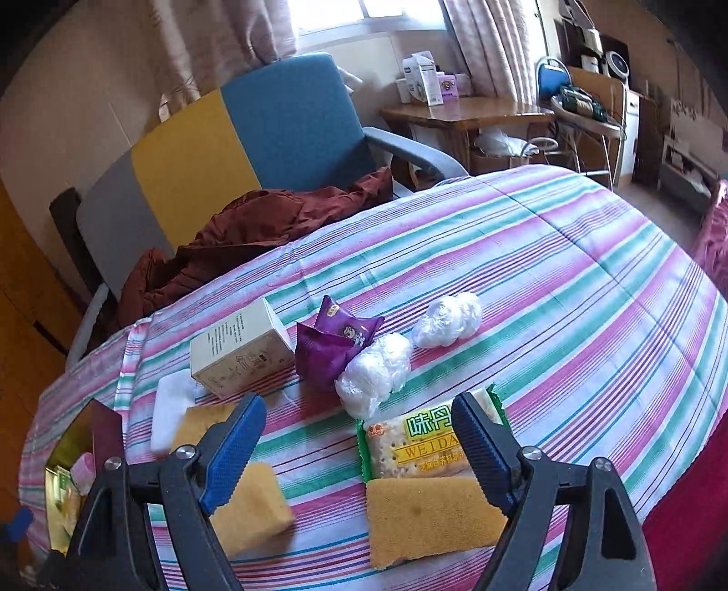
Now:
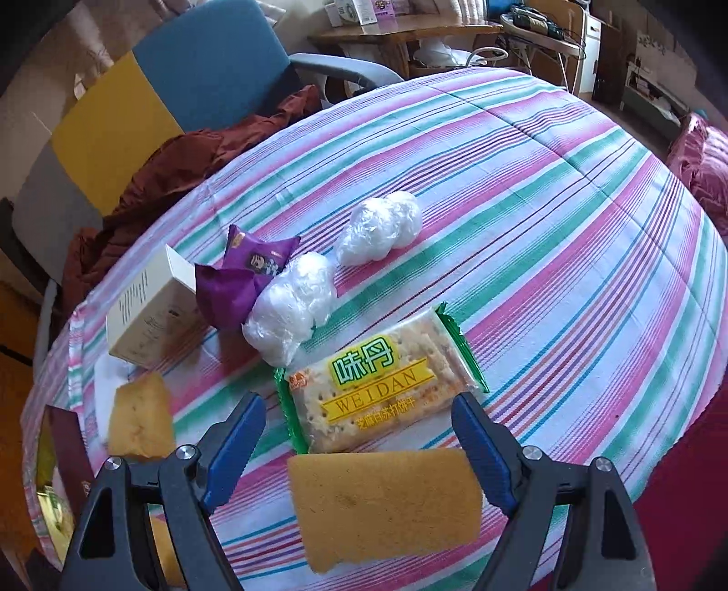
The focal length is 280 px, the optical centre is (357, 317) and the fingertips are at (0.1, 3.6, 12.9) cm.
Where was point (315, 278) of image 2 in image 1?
[401, 355]
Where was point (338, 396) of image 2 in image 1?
[408, 445]
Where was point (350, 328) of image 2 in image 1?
[418, 396]
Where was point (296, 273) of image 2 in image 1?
[386, 348]
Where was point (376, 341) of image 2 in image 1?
[441, 407]
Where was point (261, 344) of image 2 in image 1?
[350, 398]
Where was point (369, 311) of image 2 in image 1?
[435, 385]
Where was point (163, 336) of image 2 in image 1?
[245, 374]
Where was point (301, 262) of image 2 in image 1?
[389, 339]
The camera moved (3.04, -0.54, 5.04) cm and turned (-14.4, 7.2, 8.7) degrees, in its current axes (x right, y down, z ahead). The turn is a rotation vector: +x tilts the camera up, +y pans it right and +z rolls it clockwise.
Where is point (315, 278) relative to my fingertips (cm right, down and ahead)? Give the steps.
In image 1: (401, 355)
Lens distortion: small
Without the rotation = (401, 355) rotated by (14.4, -7.2, -8.7) degrees = (365, 280)
Disparity in x = 365 − 315 = 50 px
Pixels from centre = 365 − 357 = 8 px
Depth = (focal length × move right − pixels from centre × move ahead) ÷ disparity = (280 × 3.04 − 8 × 5.04) ÷ 50 = (851.2 − 40.32) ÷ 50 = 810.88 ÷ 50 = 16.2 cm
Right of the camera = (x − centre x) × depth ÷ focal length = (315 − 357) × 16.2 ÷ 280 = -2.4 cm
Down from the camera = (y − centre y) × depth ÷ focal length = (278 − 317) × 16.2 ÷ 280 = -2.3 cm
From the fingertips = (right, down, depth) − fingertips = (-2.4, -2.3, 16.2) − (0.1, 3.6, 12.9) = (-2.5, -5.9, 3.3) cm
Between the fingers? no
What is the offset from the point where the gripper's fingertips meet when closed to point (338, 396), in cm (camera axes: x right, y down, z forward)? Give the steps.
In image 1: (408, 445)
Lens distortion: too large to triangulate
Estimated depth ≈ 14.1 cm
Right of the camera = (x − centre x) × depth ÷ focal length = (338 − 357) × 14.1 ÷ 280 = -1.0 cm
Down from the camera = (y − centre y) × depth ÷ focal length = (396 − 317) × 14.1 ÷ 280 = 4.0 cm
From the fingertips = (right, down, depth) − fingertips = (-1.0, 4.0, 14.1) − (0.1, 3.6, 12.9) = (-1.1, 0.4, 1.2) cm
Between the fingers? maybe
